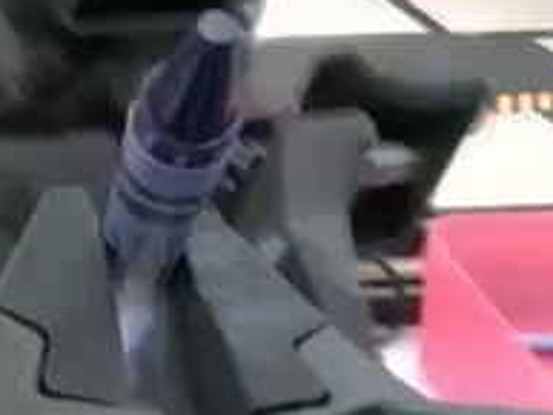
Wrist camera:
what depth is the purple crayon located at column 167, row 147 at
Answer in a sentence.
It's 8 centimetres away.

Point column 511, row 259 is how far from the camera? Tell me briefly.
Estimated at 46 centimetres.

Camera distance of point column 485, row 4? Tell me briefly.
About 346 centimetres.

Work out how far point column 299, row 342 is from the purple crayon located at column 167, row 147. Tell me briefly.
~2 centimetres

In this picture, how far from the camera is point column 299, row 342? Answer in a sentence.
Point column 299, row 342 sits about 7 centimetres away.

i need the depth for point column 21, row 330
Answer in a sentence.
Its depth is about 7 centimetres.

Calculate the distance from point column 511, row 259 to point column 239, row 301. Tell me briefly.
Looks like 39 centimetres.

